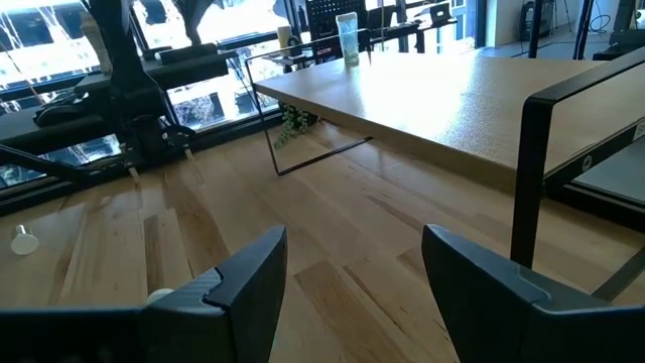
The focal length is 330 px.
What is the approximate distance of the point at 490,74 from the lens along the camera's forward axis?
294mm

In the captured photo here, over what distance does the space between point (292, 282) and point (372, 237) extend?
3.83 inches

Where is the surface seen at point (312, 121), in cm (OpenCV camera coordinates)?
(-3.6, -13.3, 71.9)

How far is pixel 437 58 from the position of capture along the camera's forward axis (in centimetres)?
39.1

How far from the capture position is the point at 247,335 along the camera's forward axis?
0.068 meters

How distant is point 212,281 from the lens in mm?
67

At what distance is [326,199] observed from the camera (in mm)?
436

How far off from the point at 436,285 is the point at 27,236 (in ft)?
1.927

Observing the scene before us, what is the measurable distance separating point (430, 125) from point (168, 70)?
1008mm

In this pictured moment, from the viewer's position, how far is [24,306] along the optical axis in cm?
34.5

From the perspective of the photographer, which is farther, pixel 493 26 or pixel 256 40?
pixel 493 26

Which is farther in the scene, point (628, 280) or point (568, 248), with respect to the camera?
point (568, 248)

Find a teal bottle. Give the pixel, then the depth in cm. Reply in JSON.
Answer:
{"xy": [347, 37], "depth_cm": 45.0}

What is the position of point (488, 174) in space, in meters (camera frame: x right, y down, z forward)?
(0.077, -0.003, 0.157)

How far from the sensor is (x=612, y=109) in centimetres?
18.3

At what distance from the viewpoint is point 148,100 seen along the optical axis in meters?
0.605

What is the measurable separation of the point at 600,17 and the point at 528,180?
13.561ft

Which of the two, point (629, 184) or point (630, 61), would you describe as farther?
point (629, 184)
